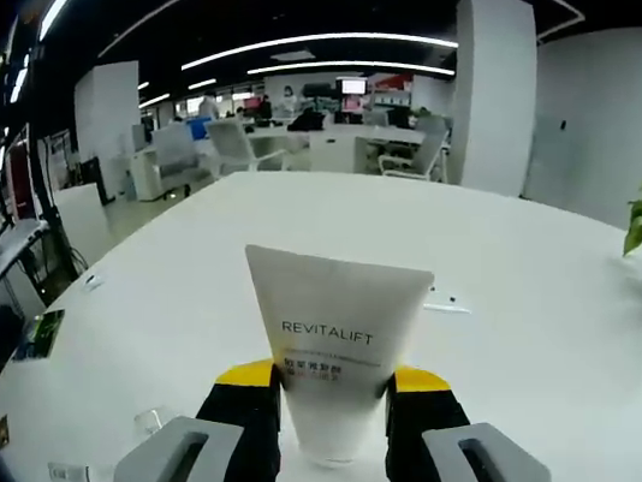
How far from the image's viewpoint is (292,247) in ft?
1.471

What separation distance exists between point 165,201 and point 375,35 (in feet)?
13.963

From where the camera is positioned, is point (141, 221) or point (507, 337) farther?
point (141, 221)

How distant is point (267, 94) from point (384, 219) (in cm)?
584.2

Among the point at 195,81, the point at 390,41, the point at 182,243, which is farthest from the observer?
the point at 195,81

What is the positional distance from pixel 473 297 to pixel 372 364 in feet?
1.018

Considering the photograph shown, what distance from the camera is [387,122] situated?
3.279m

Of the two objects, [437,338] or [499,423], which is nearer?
[499,423]

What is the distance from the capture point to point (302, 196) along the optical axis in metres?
0.675

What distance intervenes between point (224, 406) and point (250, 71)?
6367mm

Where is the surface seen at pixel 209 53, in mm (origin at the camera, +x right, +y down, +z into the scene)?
(-2236, -3709, 3666)

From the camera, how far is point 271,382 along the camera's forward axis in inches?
3.22

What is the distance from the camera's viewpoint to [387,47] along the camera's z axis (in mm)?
4063

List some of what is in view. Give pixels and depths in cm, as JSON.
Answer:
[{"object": "white REVITALIFT tube", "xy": [338, 344], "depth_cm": 7.8}, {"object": "white bench", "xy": [533, 308], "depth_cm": 27.6}]

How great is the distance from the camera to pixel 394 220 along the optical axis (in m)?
0.535

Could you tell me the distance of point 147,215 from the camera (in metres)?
2.385

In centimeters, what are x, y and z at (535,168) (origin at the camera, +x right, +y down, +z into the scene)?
(253.3, -88.8, 214.2)

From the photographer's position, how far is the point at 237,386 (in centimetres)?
7.6
